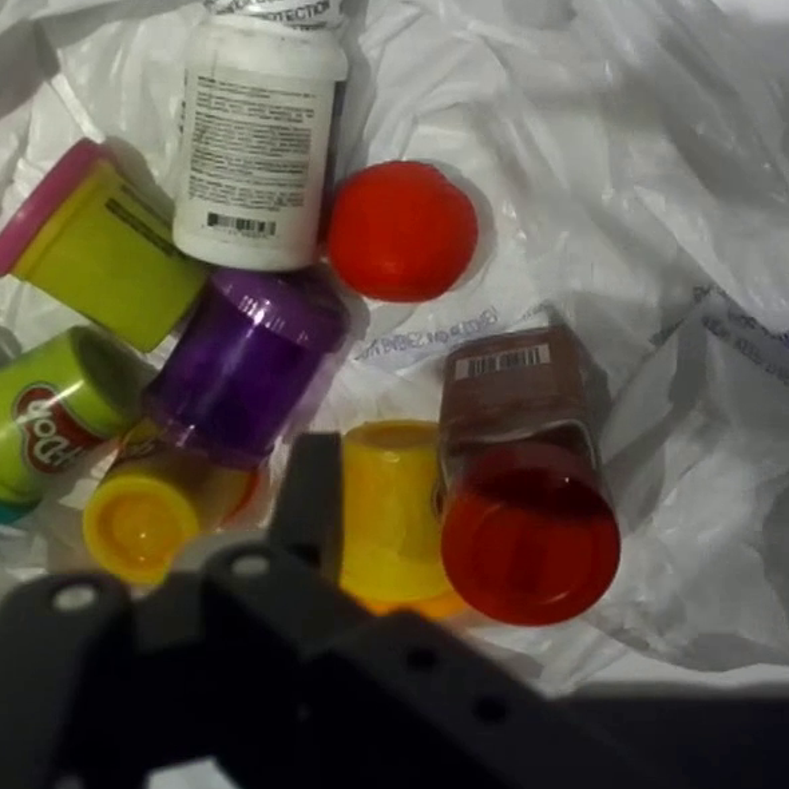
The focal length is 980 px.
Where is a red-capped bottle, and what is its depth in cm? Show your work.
Pixel: (530, 519)
Endpoints: (441, 497), (597, 465)
Size in pixels = sqrt((597 - 441)^2 + (497 - 465)^2) = 159 px
Actual size ≈ 3.9 cm
Distance from the camera = focal length * actual size / size in pixels = 980 * 3.9 / 159 = 24.0 cm
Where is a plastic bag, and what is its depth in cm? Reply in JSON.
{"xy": [559, 75], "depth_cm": 27.5}
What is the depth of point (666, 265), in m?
0.297
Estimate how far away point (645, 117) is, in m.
0.265
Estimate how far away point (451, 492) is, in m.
0.245
